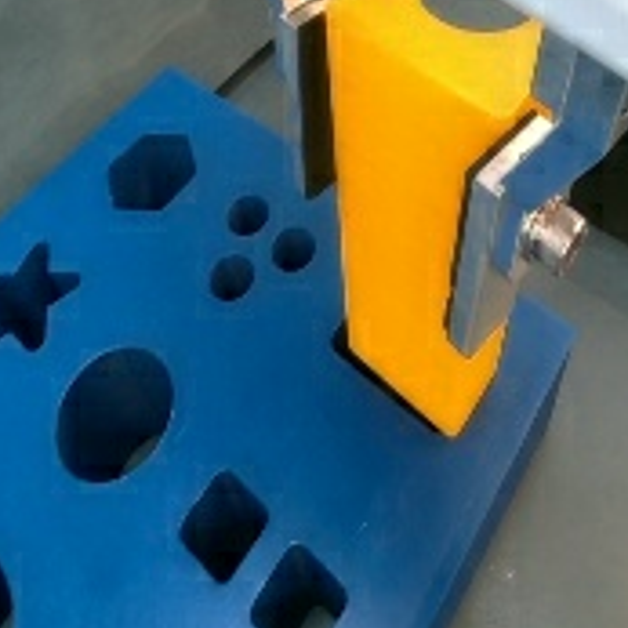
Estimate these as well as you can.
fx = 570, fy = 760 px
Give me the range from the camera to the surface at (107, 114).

33.5 cm

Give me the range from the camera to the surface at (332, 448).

19.2 cm

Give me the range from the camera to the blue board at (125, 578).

18.0 cm

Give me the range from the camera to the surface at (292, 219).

24.5 cm

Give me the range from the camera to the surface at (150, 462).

19.9 cm

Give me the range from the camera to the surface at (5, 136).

31.1 cm

